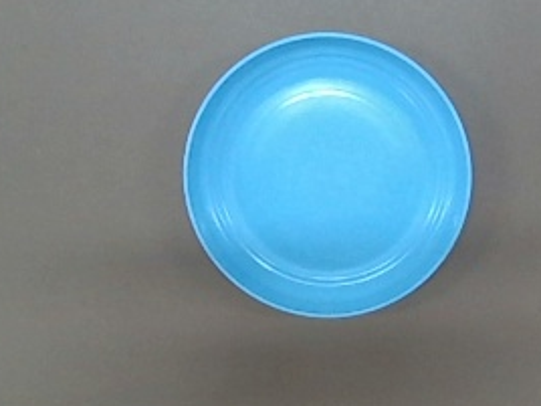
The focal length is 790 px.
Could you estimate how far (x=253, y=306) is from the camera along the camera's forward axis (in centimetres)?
58.0

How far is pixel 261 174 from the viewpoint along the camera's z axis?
0.55 metres

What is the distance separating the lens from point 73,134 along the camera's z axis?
0.57 meters

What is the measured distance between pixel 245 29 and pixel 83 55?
11.5cm

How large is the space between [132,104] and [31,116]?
0.241 ft

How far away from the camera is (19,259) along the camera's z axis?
0.59 meters

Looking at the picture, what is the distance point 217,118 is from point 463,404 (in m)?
0.28

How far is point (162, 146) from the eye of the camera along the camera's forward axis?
1.859 feet

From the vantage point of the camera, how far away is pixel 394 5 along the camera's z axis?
1.758 ft

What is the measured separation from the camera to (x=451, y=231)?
538 mm

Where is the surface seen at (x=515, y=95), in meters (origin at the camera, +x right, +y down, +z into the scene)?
(0.172, -0.075, 0.538)

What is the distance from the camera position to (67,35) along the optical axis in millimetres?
560

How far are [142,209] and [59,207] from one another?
6.0cm

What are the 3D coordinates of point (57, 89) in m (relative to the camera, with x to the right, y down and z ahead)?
(-0.149, -0.080, 0.567)

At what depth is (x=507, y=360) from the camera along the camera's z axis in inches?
22.40

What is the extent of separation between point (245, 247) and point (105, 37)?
17.6cm

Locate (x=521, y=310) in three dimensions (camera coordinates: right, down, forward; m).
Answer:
(0.185, 0.079, 0.562)

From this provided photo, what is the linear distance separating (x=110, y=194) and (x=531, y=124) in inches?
12.03
